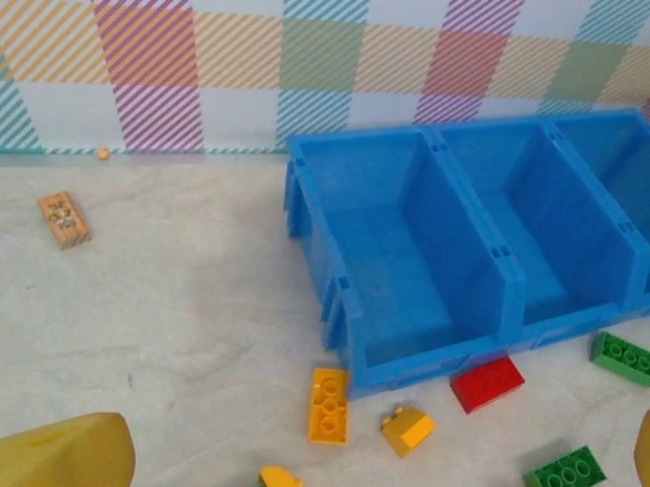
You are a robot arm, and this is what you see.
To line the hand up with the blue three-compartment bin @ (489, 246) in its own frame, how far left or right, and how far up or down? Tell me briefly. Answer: The gripper should go 9.8cm to the right and 12.3cm down.
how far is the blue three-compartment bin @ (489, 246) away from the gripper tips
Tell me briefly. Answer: Around 36.9cm to the blue three-compartment bin @ (489, 246).
